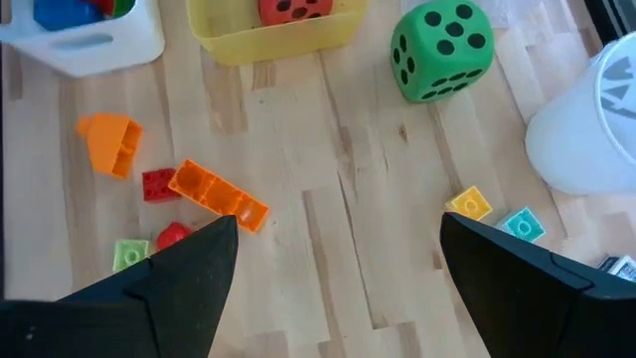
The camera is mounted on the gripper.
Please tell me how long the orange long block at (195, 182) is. 9.6 centimeters
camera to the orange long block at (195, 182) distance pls 30.9 centimeters
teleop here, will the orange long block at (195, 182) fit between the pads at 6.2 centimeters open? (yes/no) yes
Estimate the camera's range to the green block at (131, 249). 32.0 centimeters
